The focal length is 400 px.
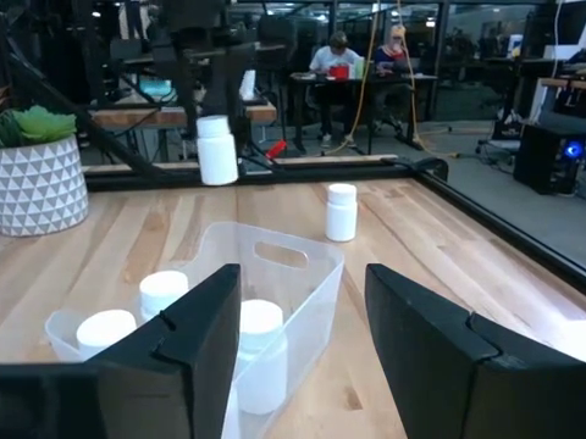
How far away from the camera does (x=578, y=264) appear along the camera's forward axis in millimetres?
456

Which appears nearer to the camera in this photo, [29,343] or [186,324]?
[186,324]

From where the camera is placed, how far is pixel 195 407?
0.063 m

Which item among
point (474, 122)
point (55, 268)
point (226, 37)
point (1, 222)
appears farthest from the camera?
point (474, 122)

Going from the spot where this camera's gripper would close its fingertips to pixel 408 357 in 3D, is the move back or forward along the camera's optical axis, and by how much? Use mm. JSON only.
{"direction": "back", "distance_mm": 27}

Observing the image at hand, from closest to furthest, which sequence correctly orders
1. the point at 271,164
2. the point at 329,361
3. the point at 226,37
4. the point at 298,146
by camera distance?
the point at 329,361, the point at 226,37, the point at 271,164, the point at 298,146

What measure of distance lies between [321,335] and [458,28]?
4.642 meters

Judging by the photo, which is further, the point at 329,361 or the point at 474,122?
the point at 474,122

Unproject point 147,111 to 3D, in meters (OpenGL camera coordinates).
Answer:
(-0.609, 0.451, -1.624)

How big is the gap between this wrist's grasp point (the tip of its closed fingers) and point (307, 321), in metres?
0.182

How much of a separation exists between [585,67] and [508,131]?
2.570 ft

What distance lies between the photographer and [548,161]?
3003 mm

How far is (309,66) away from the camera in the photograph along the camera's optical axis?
3.807 metres

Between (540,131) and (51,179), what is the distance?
343.7 cm

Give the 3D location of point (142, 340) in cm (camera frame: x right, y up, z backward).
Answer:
(-2.5, -2.0, -6.3)

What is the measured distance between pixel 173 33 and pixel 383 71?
12.075 feet

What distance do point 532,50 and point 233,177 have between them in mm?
4164

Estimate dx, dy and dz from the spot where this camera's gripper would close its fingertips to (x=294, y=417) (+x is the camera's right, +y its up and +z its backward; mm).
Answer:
(-4, -120, -167)

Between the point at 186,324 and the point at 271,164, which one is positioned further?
the point at 271,164

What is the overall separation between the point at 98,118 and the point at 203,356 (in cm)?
173.8

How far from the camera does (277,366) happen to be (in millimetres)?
256

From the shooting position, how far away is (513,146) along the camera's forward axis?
12.252 feet

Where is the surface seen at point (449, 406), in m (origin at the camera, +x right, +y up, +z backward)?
(0.027, -0.032, -0.068)

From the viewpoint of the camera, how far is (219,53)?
0.396 meters

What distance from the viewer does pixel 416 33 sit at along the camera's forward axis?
4.037 meters

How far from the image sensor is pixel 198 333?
6.6cm

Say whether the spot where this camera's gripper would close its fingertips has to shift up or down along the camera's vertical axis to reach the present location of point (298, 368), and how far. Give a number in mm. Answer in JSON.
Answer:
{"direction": "down", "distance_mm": 94}
